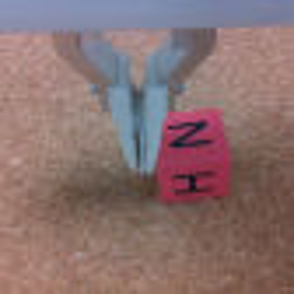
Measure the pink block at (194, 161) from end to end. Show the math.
Actual size ≈ 4.2 cm
Edge pixels: (194, 113), (194, 197)
Size in pixels = 197 - 113 = 84 px
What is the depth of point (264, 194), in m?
0.194
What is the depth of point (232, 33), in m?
0.285
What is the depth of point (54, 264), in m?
0.181
